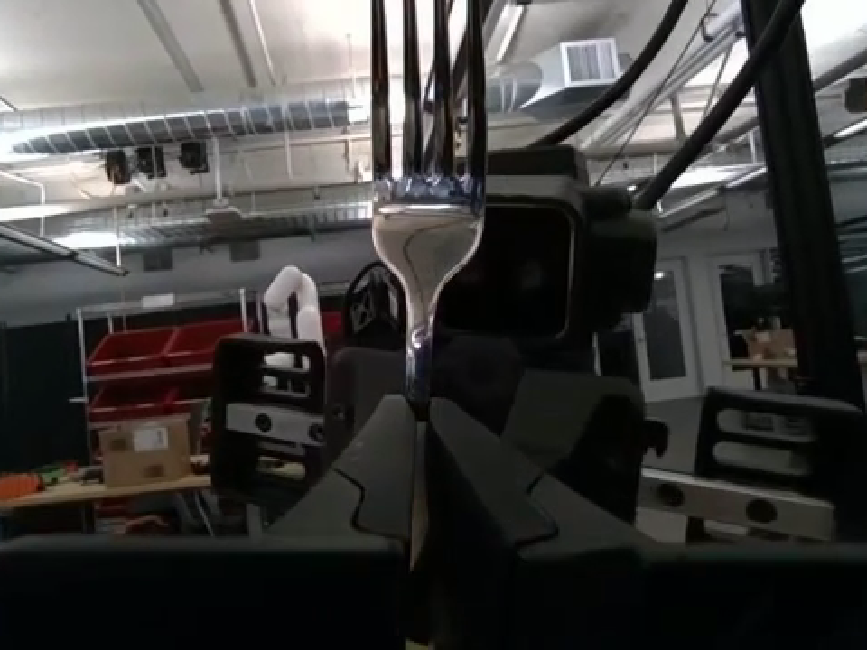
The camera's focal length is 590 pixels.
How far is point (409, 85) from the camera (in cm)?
10.8
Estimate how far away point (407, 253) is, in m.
0.107
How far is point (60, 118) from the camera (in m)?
3.752
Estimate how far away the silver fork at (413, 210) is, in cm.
10.8
